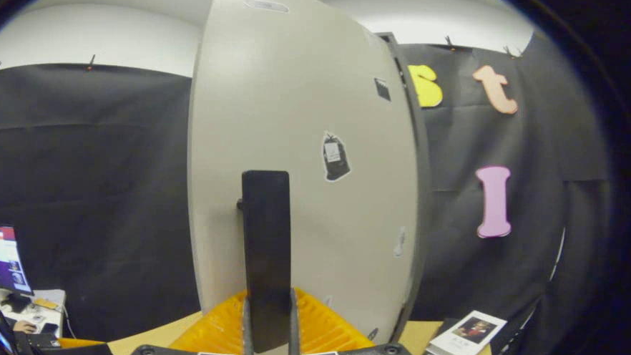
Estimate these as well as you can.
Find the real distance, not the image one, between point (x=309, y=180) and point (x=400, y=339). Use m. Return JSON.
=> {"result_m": 0.705}
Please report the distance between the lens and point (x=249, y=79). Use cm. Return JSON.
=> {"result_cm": 15.1}
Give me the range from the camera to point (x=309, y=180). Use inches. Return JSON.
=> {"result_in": 6.9}
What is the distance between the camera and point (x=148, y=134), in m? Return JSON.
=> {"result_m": 0.796}
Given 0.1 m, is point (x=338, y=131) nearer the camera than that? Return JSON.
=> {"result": false}
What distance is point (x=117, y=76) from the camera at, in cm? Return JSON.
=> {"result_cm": 64.9}
